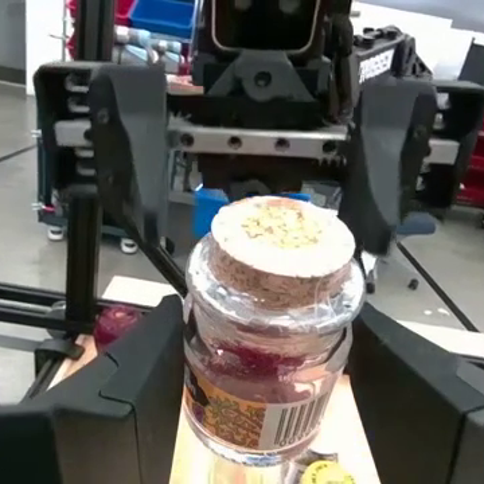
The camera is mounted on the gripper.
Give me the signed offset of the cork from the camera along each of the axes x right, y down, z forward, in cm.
1.2, 0.1, 9.0

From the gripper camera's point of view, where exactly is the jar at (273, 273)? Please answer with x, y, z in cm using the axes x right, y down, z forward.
0.9, 0.6, 8.4

